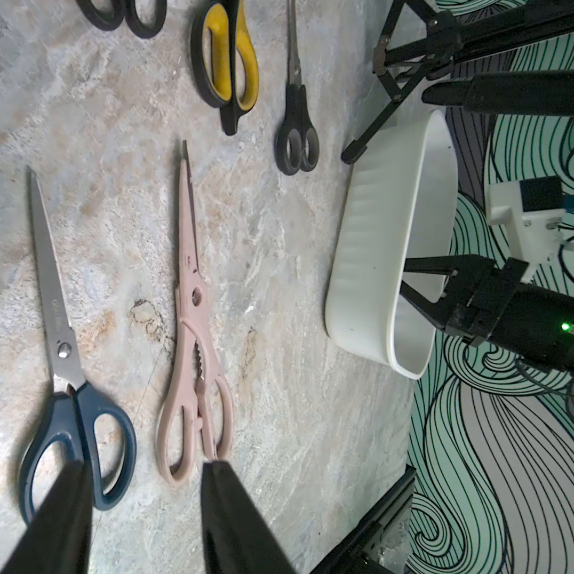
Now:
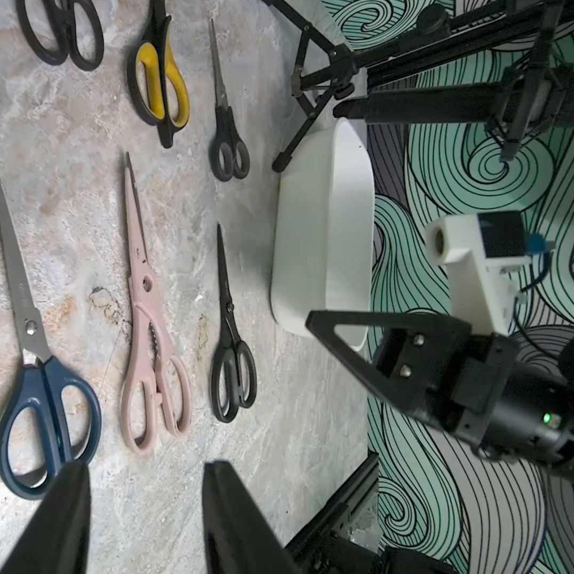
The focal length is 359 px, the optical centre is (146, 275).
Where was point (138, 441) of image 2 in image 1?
[173, 470]
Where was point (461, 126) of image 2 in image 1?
[563, 119]
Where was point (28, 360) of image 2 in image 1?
[58, 387]
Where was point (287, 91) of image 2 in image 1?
[366, 67]
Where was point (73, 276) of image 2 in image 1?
[114, 287]
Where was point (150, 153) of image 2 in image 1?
[209, 141]
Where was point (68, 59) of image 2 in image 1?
[122, 23]
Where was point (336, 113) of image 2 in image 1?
[427, 98]
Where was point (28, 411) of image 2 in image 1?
[56, 444]
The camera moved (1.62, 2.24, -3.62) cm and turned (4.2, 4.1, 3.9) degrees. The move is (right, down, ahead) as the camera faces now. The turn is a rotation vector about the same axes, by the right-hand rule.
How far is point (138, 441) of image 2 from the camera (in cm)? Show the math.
Same point in image 1: (173, 470)
Lens distortion: small, but non-square pixels can throw off triangulation
Depth ~ 27.1 cm
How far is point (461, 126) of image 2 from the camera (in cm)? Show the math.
Same point in image 1: (563, 119)
Lens distortion: small, but non-square pixels can throw off triangulation
Depth ~ 65.8 cm
